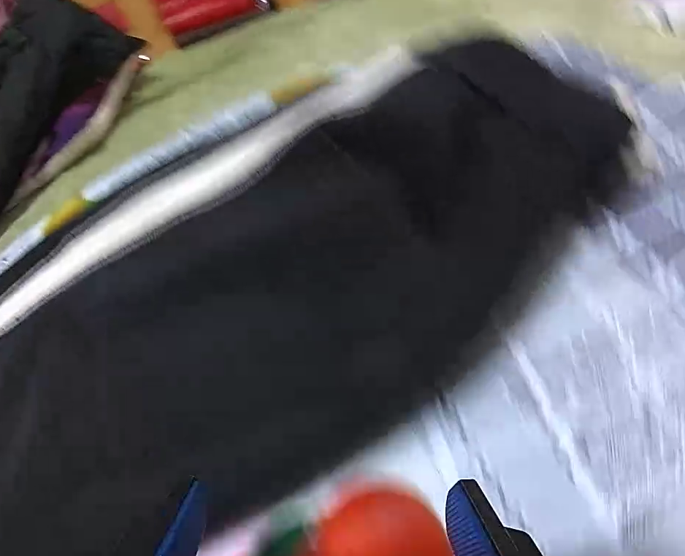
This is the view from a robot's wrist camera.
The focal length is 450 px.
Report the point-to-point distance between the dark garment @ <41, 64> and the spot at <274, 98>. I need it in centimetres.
37.8 cm

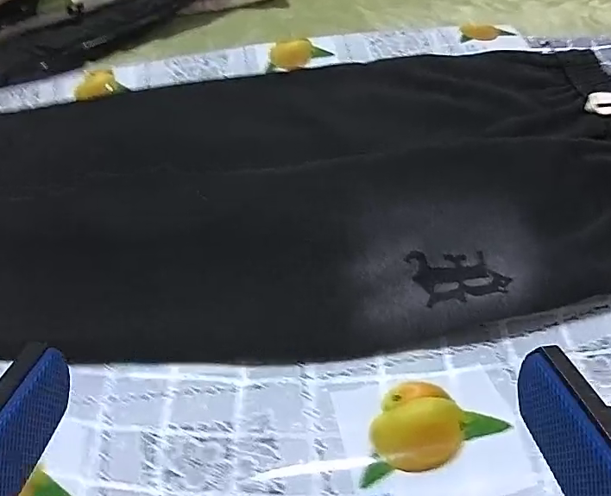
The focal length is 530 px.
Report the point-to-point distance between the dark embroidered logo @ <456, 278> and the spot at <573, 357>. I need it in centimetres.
9.6 cm

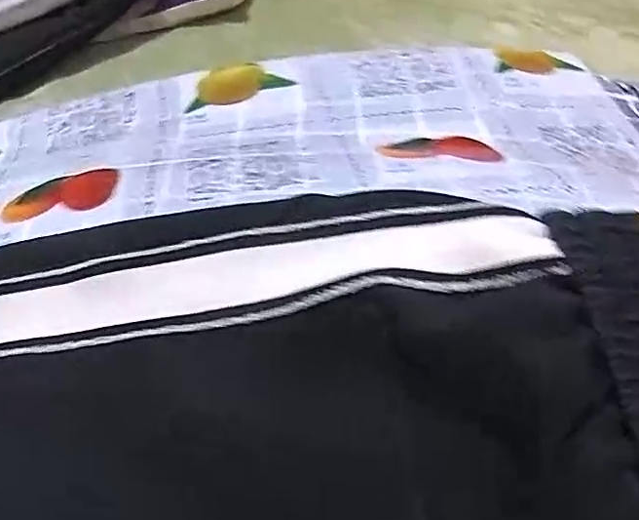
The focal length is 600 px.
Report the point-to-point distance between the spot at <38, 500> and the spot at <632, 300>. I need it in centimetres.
23.7 cm

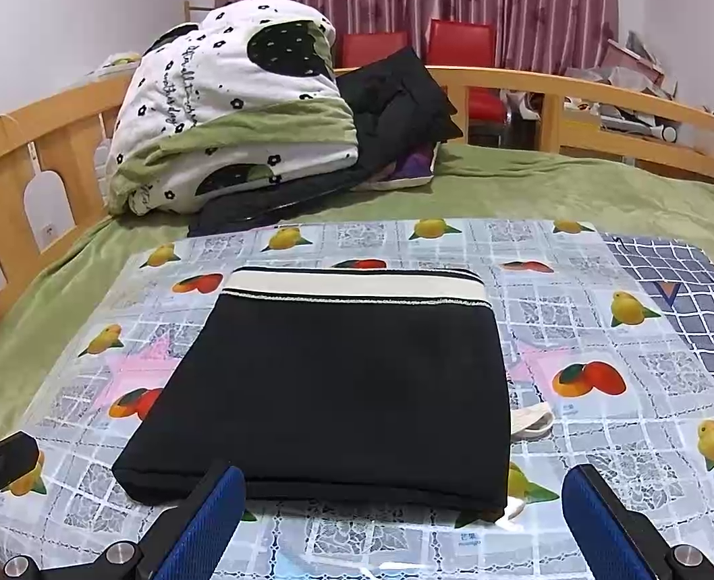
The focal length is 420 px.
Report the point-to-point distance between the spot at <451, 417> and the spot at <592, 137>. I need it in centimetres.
112.0 cm

